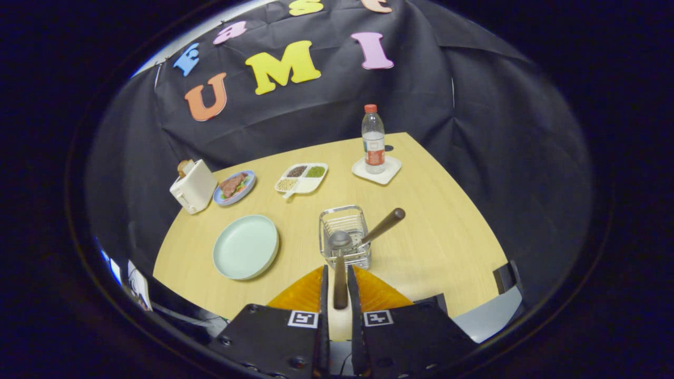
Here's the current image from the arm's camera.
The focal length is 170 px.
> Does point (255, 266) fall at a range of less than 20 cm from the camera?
No
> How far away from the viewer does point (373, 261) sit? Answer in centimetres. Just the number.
29.2
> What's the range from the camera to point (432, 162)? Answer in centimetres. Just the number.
50.6
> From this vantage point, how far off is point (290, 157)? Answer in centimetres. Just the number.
74.7
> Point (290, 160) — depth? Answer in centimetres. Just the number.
72.0
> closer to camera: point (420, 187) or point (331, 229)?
point (331, 229)
